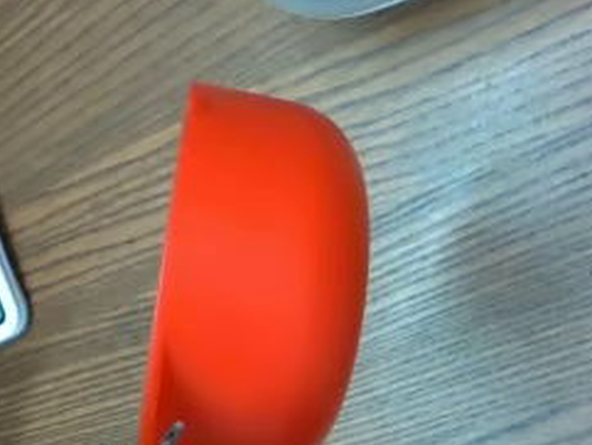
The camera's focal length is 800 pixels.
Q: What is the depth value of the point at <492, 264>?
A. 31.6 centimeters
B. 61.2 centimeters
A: A
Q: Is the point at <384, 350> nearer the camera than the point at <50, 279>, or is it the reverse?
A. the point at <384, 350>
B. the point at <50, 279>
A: A
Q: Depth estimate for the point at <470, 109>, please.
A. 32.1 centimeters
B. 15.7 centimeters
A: A
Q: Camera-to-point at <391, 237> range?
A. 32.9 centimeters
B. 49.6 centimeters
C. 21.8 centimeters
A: A
